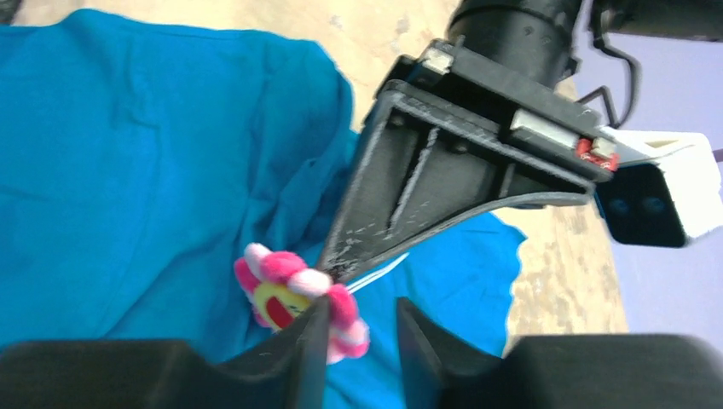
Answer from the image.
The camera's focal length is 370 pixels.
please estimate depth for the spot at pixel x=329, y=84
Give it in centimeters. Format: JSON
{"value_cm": 26.0}
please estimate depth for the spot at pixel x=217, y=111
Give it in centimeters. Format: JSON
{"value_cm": 23.0}
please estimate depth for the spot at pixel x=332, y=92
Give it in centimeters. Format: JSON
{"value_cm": 25.9}
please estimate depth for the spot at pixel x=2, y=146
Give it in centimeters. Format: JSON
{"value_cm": 16.2}
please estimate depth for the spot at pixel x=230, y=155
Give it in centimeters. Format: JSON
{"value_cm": 22.7}
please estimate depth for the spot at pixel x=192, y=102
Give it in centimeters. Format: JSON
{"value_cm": 22.0}
